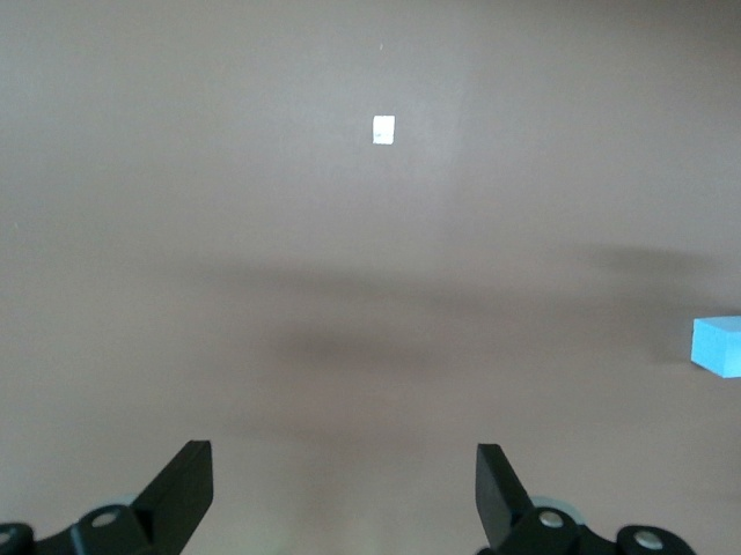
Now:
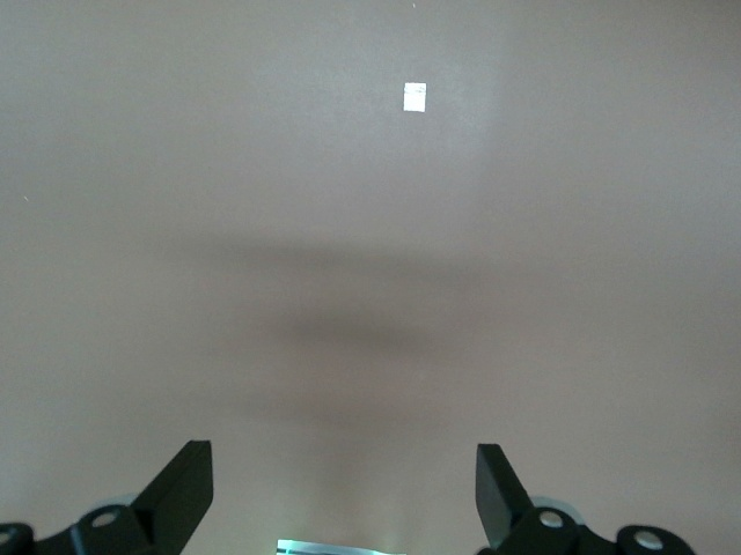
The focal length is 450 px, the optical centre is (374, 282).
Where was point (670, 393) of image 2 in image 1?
[639, 412]
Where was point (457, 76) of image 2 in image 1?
[423, 111]
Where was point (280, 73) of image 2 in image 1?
[257, 108]
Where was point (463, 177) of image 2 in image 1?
[431, 204]
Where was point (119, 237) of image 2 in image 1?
[105, 261]
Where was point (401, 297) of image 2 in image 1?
[374, 319]
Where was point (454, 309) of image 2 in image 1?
[425, 330]
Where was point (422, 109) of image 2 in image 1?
[390, 141]
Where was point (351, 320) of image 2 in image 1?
[326, 341]
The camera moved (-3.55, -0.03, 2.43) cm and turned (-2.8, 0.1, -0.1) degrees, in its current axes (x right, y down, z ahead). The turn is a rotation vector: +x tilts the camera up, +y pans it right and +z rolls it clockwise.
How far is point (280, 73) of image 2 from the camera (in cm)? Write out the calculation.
Same point in image 1: (257, 108)
Lens distortion: small
Corrected for the turn = (257, 108) rotated by (2.8, -0.1, 0.1) degrees = (254, 82)
Parallax in x = 254 - 280 = -26 px
Pixels from centre = 254 - 374 = -120 px
Depth = (focal length * move right - pixels from centre * move ahead) / parallax = (450 * (-3.55) - (-120) * 2.43) / (-26) = (-1597.5 - (-291.6)) / (-26) = -1305.9 / (-26) = 50.2 cm
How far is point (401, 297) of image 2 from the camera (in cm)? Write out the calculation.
Same point in image 1: (374, 319)
Lens distortion: small
Corrected for the turn = (374, 319) rotated by (2.8, -0.1, 0.1) degrees = (373, 297)
Parallax in x = 373 - 401 = -28 px
Pixels from centre = 373 - 374 = -1 px
Depth = (focal length * move right - pixels from centre * move ahead) / parallax = (450 * (-3.55) - (-1) * 2.43) / (-28) = (-1597.5 - (-2.43)) / (-28) = -1595.07 / (-28) = 57.0 cm
